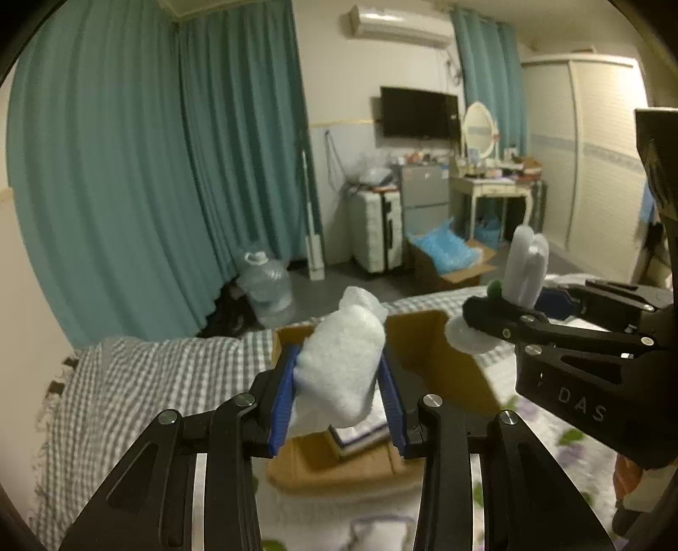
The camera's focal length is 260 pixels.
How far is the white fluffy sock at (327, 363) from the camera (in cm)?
9.6
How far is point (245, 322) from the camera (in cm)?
151.6
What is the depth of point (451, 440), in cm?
5.4
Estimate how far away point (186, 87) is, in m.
1.236
